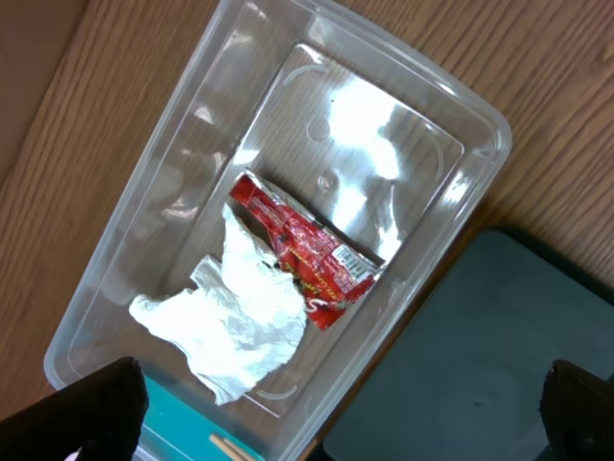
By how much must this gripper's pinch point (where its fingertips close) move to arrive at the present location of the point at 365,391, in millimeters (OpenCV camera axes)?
(43, 103, 258)

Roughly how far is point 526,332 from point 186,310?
0.896 ft

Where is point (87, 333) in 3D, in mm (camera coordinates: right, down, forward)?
(-159, 75, 315)

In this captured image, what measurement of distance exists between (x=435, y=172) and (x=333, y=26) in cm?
13.3

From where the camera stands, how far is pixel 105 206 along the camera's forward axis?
15.73 inches

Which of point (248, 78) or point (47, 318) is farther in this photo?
point (47, 318)

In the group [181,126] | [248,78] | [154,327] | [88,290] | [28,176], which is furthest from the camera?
[28,176]

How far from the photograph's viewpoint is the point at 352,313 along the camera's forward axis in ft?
1.140

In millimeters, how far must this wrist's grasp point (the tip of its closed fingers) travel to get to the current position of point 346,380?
195

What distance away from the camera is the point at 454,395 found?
334mm

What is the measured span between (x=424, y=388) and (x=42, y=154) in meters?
0.407

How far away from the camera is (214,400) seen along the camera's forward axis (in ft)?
1.295

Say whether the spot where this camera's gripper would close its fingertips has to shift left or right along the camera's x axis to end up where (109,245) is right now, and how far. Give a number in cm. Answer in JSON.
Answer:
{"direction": "left", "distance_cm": 13.9}

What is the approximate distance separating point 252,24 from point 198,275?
0.200 metres

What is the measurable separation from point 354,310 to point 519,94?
21.5cm

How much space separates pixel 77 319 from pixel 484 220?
12.21 inches

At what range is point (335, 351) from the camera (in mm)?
358

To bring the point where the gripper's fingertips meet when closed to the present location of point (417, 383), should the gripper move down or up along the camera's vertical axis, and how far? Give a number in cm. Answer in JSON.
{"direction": "down", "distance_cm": 9.3}

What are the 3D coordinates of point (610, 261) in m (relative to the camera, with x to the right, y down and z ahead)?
(0.239, 0.025, 0.305)

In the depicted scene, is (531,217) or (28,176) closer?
(531,217)

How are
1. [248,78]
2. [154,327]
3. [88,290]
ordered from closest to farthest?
[88,290] < [248,78] < [154,327]

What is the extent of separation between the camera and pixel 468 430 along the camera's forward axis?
0.335 meters

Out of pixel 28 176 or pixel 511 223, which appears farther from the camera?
pixel 28 176

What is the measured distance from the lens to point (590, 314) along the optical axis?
0.299m

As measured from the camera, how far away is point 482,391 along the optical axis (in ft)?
1.074

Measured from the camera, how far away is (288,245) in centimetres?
32.5

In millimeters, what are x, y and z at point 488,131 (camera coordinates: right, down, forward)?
(100, -54, 220)
